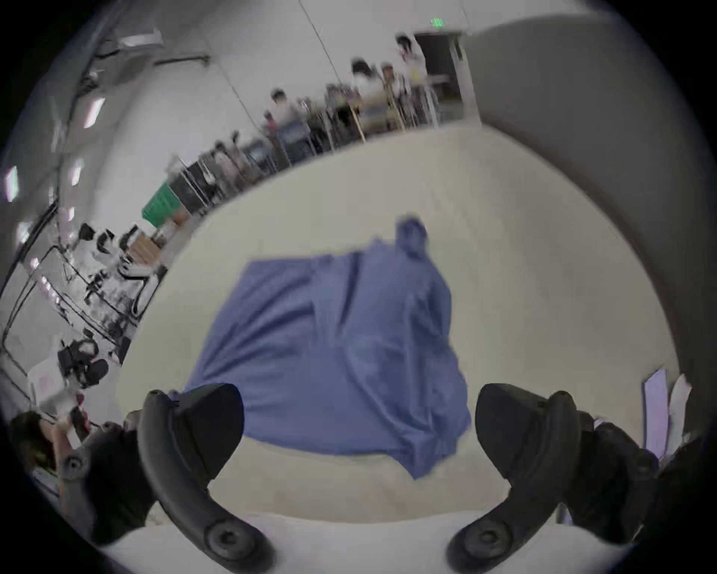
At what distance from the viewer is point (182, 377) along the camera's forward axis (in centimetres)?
41.2

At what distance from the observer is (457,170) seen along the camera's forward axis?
0.526 meters

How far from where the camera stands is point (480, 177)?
472 mm

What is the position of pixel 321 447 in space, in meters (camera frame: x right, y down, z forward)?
(-0.052, 0.223, 0.240)

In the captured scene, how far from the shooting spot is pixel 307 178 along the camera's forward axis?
0.925 meters

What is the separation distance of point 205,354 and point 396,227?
1.796ft

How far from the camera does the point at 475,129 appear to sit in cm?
73.2

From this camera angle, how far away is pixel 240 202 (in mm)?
1235

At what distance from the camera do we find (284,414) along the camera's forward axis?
0.933 feet

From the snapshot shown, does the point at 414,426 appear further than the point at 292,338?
No

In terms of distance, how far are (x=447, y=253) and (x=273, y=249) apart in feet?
1.567

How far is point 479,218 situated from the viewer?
38.6 cm

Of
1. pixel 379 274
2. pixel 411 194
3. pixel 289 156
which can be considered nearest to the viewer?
pixel 379 274

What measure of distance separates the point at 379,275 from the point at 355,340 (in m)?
0.121

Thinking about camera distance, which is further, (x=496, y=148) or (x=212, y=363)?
(x=496, y=148)

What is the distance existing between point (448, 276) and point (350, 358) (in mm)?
207

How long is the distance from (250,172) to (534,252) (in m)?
4.408

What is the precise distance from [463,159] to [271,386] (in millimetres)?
805

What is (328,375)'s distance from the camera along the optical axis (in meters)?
0.304

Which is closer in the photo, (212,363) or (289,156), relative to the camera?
(212,363)

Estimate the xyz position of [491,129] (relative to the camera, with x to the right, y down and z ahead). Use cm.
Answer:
(62.8, -74.4, 69.0)

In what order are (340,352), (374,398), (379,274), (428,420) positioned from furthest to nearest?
(379,274) > (340,352) > (374,398) > (428,420)

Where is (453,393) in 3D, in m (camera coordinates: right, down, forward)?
(0.119, 0.132, 0.228)
